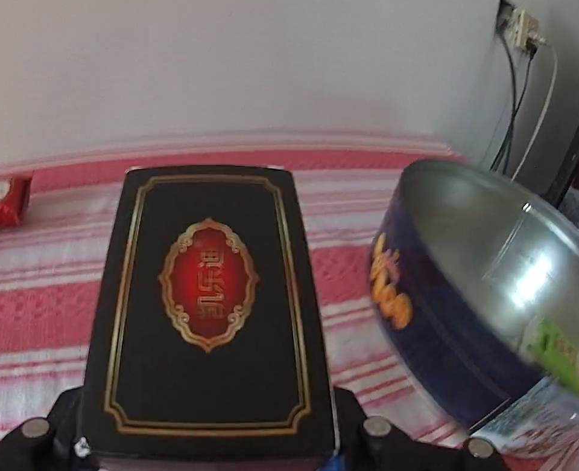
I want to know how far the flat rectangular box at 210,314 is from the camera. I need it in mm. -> Maybe 80 mm.
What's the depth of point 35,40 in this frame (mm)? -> Its depth is about 253 mm.
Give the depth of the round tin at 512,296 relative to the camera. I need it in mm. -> Maybe 297 mm.
